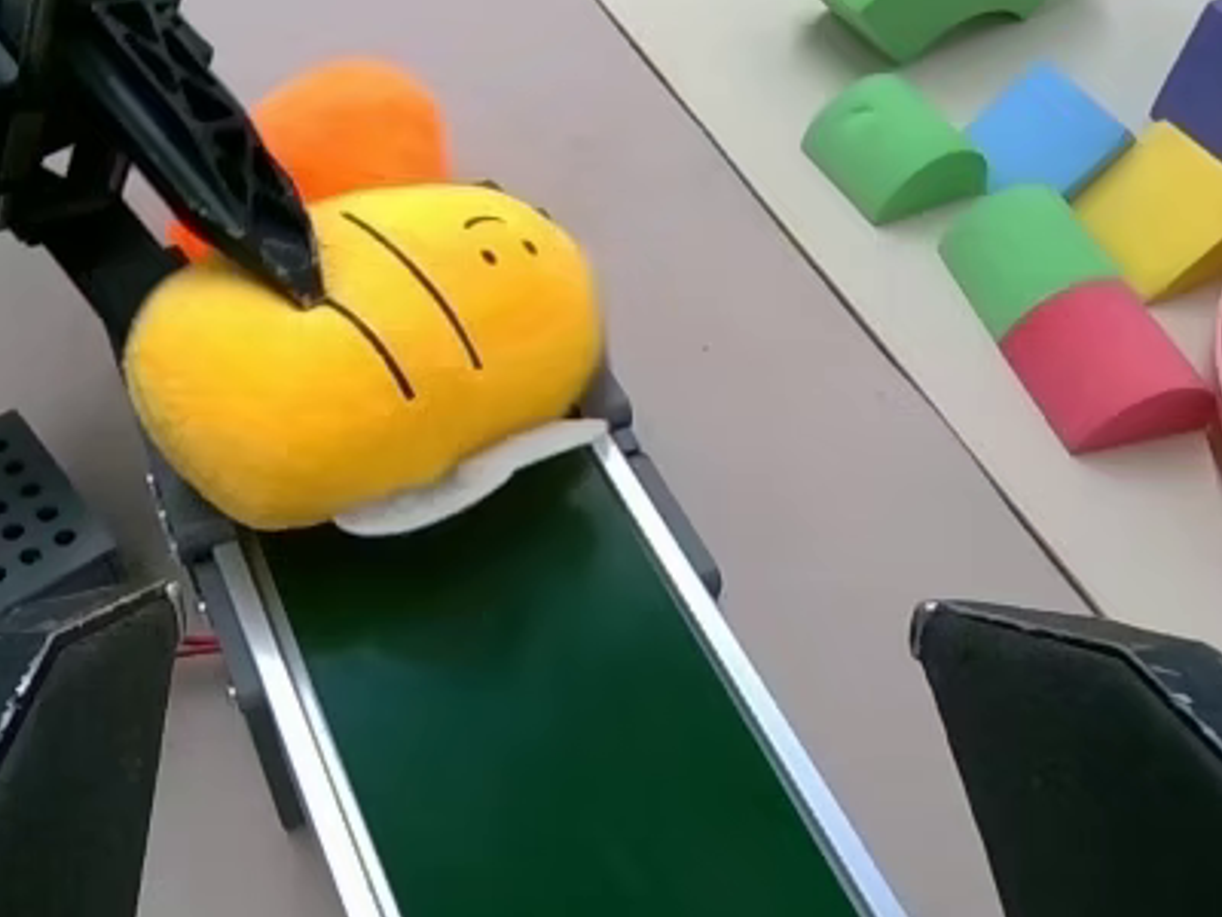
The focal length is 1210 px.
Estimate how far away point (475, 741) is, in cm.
23.1
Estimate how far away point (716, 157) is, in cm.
43.9
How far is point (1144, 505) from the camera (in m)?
0.347
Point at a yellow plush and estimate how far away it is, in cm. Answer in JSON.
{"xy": [453, 334], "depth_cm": 24.2}
